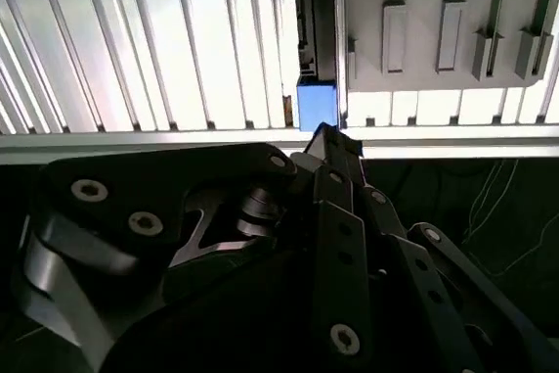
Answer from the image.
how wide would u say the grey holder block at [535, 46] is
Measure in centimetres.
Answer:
2.1 centimeters
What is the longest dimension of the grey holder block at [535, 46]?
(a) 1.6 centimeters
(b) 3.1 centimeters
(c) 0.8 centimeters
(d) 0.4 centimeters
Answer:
b
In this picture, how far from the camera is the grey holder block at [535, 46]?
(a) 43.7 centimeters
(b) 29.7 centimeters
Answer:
b
